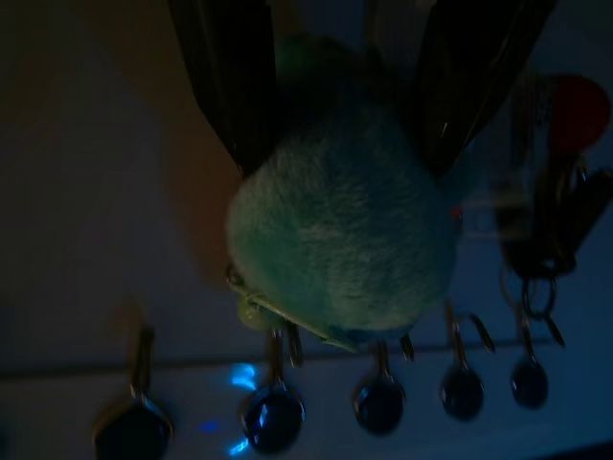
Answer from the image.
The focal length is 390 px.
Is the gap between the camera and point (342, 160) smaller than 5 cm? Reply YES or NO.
NO
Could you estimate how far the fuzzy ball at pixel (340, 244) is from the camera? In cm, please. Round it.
8 cm
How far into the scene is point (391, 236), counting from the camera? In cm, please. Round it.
8 cm
